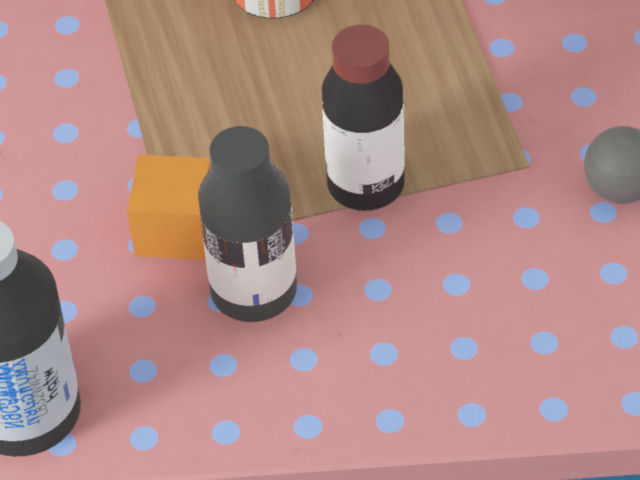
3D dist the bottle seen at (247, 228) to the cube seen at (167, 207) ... 0.08m
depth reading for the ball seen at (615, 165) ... 1.27m
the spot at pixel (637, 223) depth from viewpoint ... 1.29m
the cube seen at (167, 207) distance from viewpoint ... 1.26m
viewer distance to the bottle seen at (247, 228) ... 1.19m
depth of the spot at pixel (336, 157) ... 1.27m
